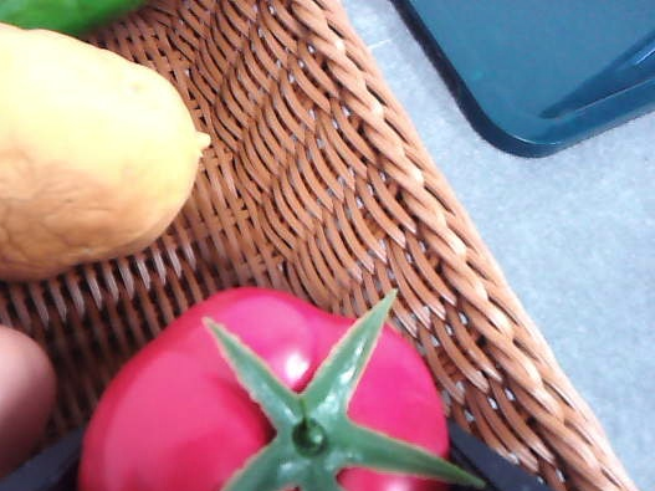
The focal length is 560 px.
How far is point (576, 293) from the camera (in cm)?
20.6
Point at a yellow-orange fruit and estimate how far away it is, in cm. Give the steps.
Location: (10, 142)
Opposite edges: (4, 279), (45, 30)
Apparent size = √((45 − 4)² + (279 − 30)²) = 252 px
Actual size ≈ 6.3 cm
Distance = focal length × actual size / apparent size = 560 × 6.3 / 252 = 14.0 cm
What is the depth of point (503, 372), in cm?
13.2
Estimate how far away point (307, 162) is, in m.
0.168
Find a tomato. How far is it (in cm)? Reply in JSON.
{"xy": [264, 454], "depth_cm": 8.7}
